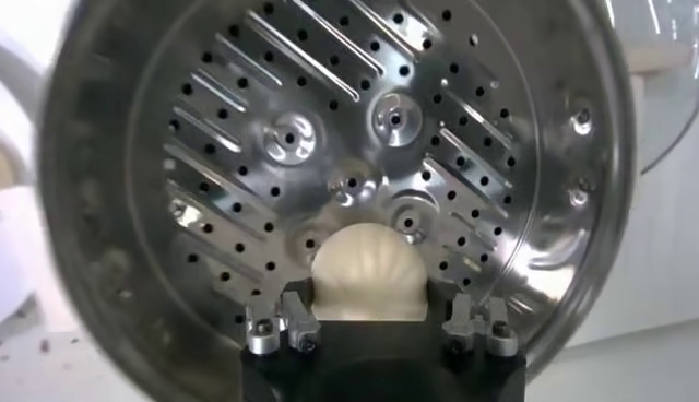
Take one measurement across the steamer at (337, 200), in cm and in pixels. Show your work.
Actual size ≈ 29.0 cm
Edges: (44, 200), (629, 200)
Size in pixels = 629 - 44 = 585 px
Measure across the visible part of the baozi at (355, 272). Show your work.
Actual size ≈ 7.0 cm
Edges: (311, 272), (426, 272)
Size in pixels = 426 - 311 = 115 px
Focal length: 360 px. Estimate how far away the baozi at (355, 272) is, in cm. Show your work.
Depth = focal length × actual size / size in pixels = 360 × 7.0 / 115 = 21.9 cm
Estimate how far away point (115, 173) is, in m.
0.195
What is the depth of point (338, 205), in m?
0.248
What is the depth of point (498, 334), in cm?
14.8
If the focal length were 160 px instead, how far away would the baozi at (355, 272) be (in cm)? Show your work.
Depth = focal length × actual size / size in pixels = 160 × 7.0 / 115 = 9.7 cm
